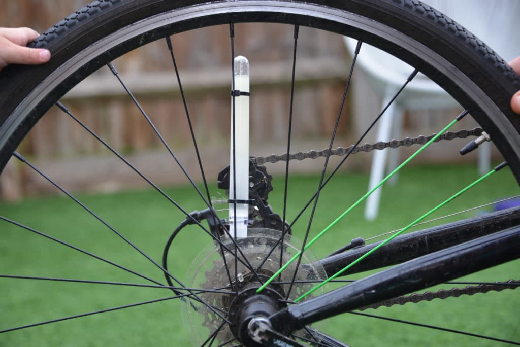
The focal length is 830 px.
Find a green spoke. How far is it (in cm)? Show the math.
Location: (402, 231)
Opposite edges: (294, 301), (505, 164)
Apparent size = √((505 - 294)² + (301 - 164)²) = 252 px
Actual size ≈ 24.8 cm
Depth = focal length · actual size / apparent size = 830 · 24.8 / 252 = 81.7 cm
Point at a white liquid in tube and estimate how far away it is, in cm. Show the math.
Location: (239, 150)
Opposite edges: (238, 236), (241, 57)
Apparent size = √((241 - 238)² + (236 - 57)²) = 179 px
Actual size ≈ 18.8 cm
Depth = focal length · actual size / apparent size = 830 · 18.8 / 179 = 87.2 cm
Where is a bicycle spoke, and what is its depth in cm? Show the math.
Location: (324, 169)
Opposite edges: (286, 298), (359, 40)
Apparent size = √((359 - 286)² + (298 - 40)²) = 268 px
Actual size ≈ 26.9 cm
Depth = focal length · actual size / apparent size = 830 · 26.9 / 268 = 83.3 cm
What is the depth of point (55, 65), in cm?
79.9
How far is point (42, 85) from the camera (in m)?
0.804
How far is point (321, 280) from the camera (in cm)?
86.4
